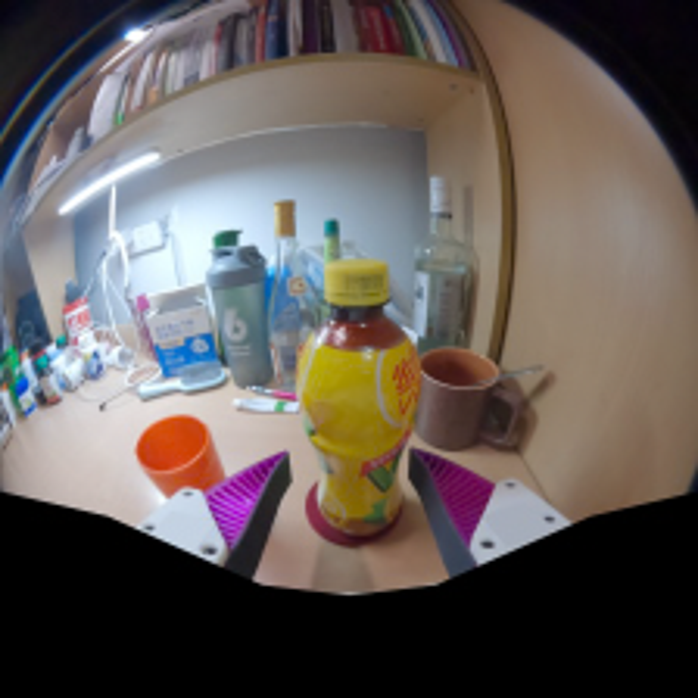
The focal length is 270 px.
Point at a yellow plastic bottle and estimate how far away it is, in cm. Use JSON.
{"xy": [356, 387], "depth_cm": 11.5}
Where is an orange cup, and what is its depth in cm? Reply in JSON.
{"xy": [179, 453], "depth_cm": 21.2}
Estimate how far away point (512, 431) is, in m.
0.267
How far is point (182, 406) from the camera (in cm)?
36.4
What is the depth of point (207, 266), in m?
0.595
